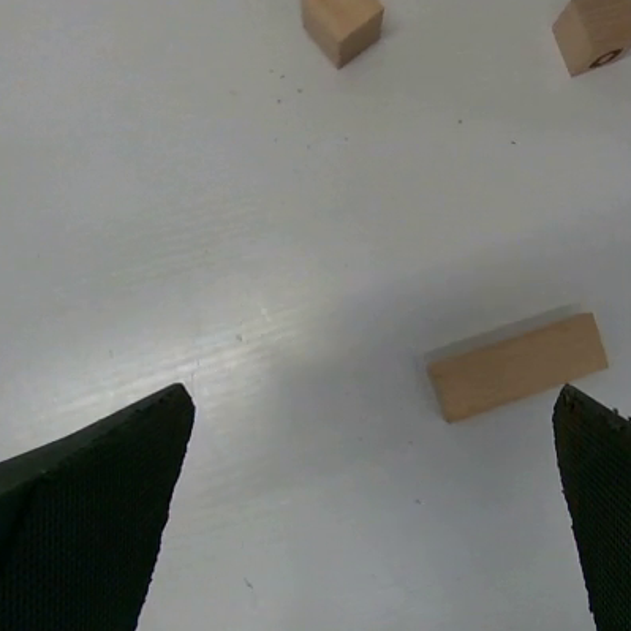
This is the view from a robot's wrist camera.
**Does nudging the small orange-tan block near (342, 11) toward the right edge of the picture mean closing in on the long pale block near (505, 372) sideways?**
yes

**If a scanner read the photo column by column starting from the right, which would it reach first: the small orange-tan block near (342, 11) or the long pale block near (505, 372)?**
the long pale block

